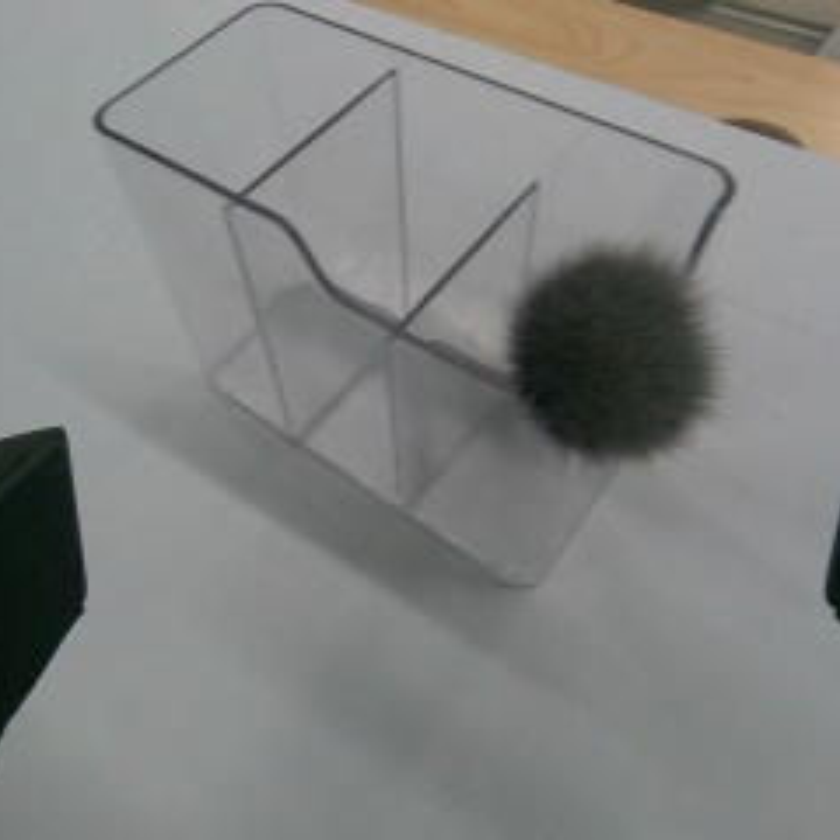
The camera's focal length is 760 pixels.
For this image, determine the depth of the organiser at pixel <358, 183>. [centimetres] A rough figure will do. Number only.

19

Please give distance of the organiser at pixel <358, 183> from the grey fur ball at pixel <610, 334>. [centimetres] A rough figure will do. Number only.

12

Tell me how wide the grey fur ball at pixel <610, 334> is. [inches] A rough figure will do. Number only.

1

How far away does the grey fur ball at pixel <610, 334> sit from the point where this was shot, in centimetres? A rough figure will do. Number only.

9

